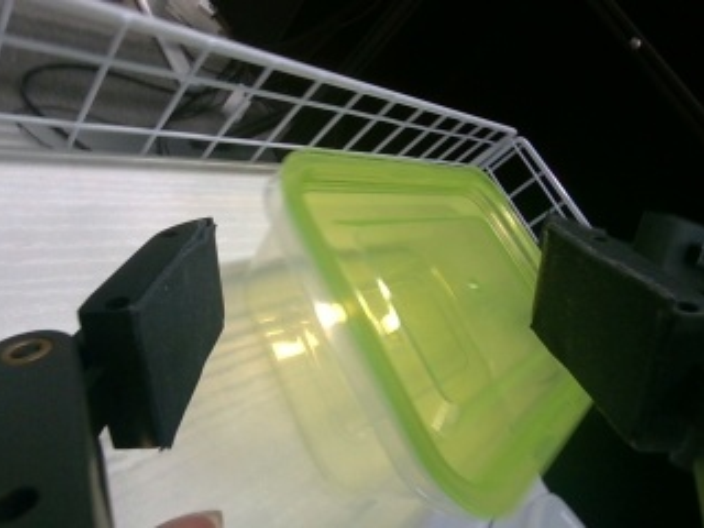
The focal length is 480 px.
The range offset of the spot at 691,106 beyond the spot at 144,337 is 0.891 m.
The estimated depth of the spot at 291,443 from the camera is 0.143 m.
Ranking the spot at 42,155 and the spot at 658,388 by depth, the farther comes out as the spot at 42,155.
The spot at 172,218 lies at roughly 0.163 m from the camera.
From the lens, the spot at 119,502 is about 0.105 m away.
